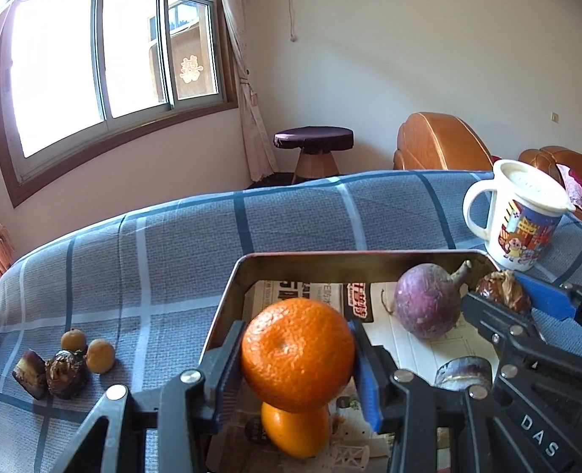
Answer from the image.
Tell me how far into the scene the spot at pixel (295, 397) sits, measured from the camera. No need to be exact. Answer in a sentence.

The camera is separated from the spot at pixel (295, 397) by 3 inches.

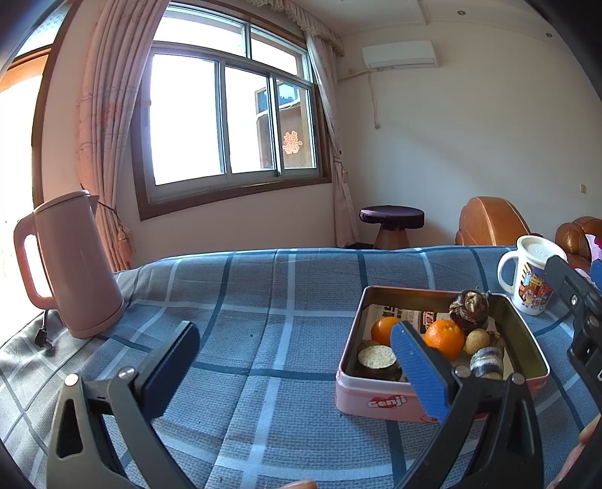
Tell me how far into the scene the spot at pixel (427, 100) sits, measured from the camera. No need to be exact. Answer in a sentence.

The camera is separated from the spot at pixel (427, 100) by 64 inches.

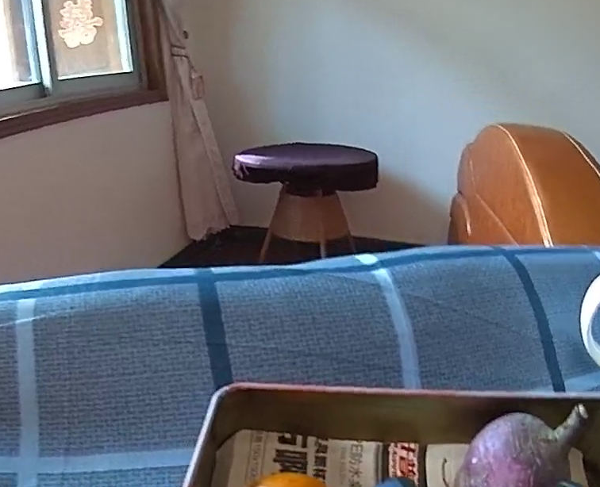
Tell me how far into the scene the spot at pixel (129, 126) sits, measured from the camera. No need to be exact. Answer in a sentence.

The camera is separated from the spot at pixel (129, 126) by 74 inches.

